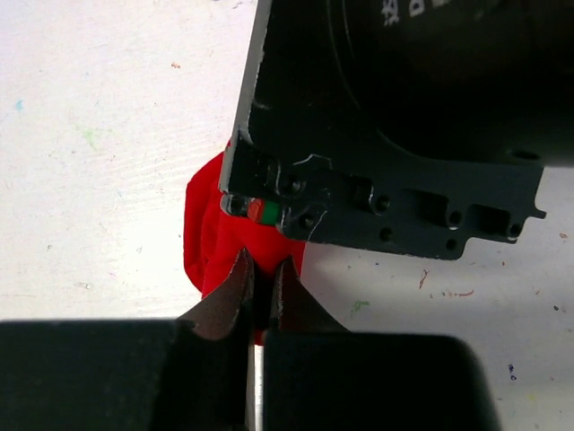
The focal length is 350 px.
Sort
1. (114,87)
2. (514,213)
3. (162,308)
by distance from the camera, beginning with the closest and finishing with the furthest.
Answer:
1. (514,213)
2. (162,308)
3. (114,87)

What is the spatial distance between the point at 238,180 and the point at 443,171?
0.04 meters

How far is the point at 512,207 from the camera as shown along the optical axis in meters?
0.09

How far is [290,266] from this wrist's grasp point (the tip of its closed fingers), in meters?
0.03

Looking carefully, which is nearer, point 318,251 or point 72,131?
point 318,251

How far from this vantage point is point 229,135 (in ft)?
0.61

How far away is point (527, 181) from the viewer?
8.4cm

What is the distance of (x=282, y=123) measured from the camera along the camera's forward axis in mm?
61

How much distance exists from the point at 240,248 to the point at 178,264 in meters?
0.06

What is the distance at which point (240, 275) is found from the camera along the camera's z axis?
0.367ft

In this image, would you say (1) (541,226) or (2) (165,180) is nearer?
(1) (541,226)

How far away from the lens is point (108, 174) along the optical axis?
196 millimetres

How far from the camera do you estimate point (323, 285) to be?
0.551ft

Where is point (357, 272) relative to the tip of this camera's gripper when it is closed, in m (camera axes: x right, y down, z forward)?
(0.040, 0.008, 0.017)

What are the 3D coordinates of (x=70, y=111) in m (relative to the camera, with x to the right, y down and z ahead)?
(-0.128, -0.063, 0.207)

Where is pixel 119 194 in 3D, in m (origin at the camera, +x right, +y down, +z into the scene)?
(-0.092, -0.013, 0.194)

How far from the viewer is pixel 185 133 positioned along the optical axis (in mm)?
192

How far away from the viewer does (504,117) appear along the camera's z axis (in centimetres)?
4.2

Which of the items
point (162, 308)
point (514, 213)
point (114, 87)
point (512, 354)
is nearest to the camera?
point (514, 213)

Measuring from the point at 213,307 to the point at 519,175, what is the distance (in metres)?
0.08

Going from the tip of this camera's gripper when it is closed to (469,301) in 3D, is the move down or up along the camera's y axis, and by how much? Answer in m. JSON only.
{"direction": "down", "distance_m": 0.020}

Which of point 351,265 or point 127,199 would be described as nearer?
point 351,265

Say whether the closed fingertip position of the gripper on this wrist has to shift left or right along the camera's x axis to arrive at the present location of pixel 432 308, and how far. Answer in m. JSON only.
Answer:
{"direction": "right", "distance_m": 0.073}

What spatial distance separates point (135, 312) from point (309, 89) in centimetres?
16.4

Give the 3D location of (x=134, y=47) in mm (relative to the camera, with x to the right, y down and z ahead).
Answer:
(-90, -101, 205)

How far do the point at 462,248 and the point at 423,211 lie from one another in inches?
0.70
